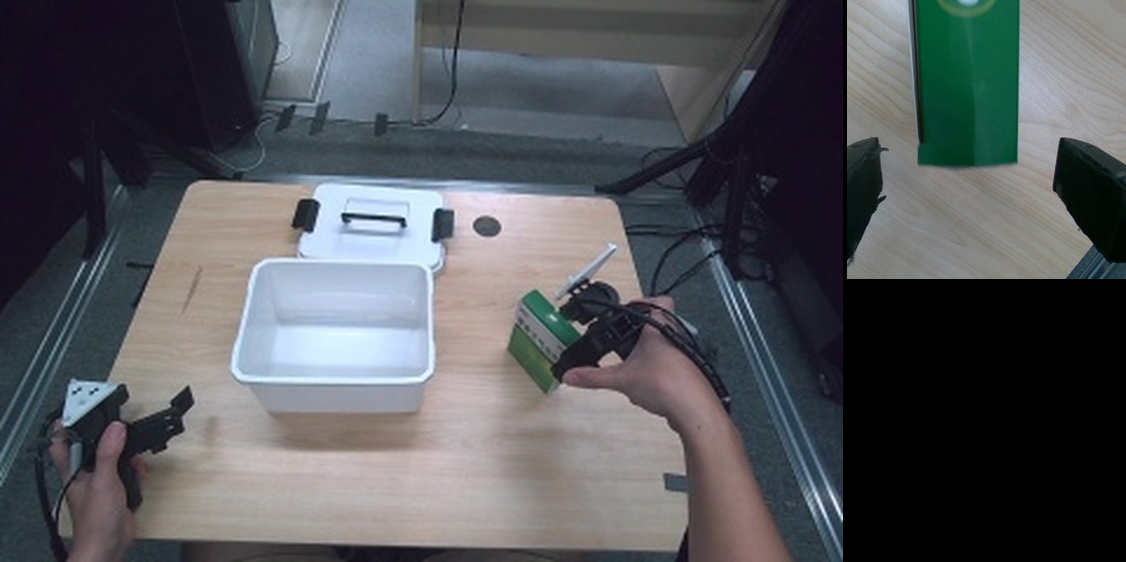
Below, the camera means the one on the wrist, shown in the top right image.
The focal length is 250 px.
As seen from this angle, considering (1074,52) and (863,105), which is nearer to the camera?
(863,105)

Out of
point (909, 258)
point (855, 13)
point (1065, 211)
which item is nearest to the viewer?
point (855, 13)

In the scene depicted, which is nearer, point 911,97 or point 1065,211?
point 911,97

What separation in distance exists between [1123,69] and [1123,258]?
0.19m

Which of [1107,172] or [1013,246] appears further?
[1013,246]

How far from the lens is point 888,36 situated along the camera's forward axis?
0.19 meters

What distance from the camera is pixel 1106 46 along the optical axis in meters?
0.22

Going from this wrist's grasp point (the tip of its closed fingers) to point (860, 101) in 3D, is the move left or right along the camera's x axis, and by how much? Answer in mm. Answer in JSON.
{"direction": "left", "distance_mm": 92}

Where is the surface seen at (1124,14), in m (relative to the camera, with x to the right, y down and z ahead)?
(0.109, -0.101, 0.222)

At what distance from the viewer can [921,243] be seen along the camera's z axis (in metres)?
0.22

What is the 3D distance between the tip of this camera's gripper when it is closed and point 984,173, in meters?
0.11

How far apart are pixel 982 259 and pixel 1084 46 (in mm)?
203

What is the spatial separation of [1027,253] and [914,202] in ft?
0.37

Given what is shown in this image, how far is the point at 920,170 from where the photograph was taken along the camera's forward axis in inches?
8.14

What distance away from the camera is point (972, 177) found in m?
0.22

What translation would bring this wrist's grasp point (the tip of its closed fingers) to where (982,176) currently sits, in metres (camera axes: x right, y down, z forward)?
(0.004, 0.025, 0.106)

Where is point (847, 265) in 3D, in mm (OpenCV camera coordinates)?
(-122, 111, 205)

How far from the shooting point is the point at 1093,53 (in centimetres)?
22.2

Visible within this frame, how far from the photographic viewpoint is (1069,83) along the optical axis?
0.22 metres

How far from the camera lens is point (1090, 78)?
225 millimetres

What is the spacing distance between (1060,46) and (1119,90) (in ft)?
0.21

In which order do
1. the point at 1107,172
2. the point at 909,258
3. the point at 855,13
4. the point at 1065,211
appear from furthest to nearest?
the point at 1065,211 → the point at 909,258 → the point at 855,13 → the point at 1107,172

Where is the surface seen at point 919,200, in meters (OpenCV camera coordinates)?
(-0.058, 0.052, 0.210)

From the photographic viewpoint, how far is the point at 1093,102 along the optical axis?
0.751ft

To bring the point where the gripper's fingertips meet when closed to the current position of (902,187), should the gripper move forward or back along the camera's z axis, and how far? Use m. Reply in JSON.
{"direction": "forward", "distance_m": 0.093}

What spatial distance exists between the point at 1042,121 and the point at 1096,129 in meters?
0.05

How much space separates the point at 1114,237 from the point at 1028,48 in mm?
169
